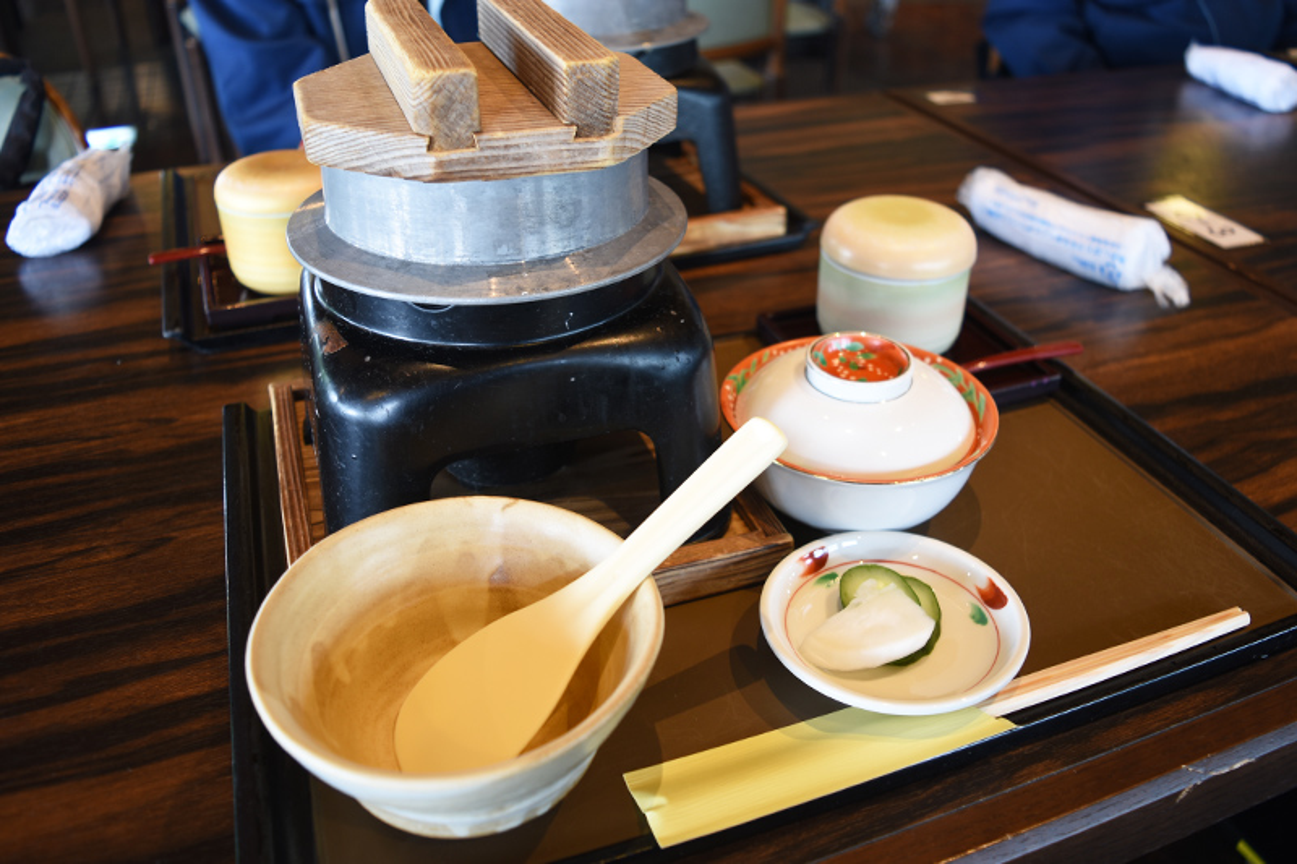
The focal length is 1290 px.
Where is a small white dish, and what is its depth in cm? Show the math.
Location: (929, 678)
Opposite edges: (764, 594), (1027, 649)
Span in the image = √((1027 - 764)² + (649 - 594)²) = 269 px
Actual span ≈ 9.5 cm
Depth = focal length · actual span / span in the image = 1290 · 9.5 / 269 = 45.6 cm
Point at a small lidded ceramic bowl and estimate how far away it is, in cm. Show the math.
Location: (861, 427)
Opposite edges: (722, 401), (988, 449)
Span in the image = √((988 - 722)² + (449 - 401)²) = 270 px
Actual span ≈ 10.5 cm
Depth = focal length · actual span / span in the image = 1290 · 10.5 / 270 = 50.2 cm
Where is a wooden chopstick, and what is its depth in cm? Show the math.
Location: (1109, 662)
Opposite edges: (980, 707), (1249, 616)
Span in the image = √((1249 - 980)² + (707 - 616)²) = 284 px
Actual span ≈ 9.9 cm
Depth = focal length · actual span / span in the image = 1290 · 9.9 / 284 = 45.0 cm
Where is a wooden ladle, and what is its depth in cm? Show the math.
Location: (558, 629)
Opposite edges: (402, 769), (775, 428)
Span in the image = √((775 - 402)² + (769 - 428)²) = 505 px
Actual span ≈ 16.3 cm
Depth = focal length · actual span / span in the image = 1290 · 16.3 / 505 = 41.6 cm
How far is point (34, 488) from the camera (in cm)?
54.0
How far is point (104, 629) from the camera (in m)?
0.470
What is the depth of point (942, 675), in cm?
43.9
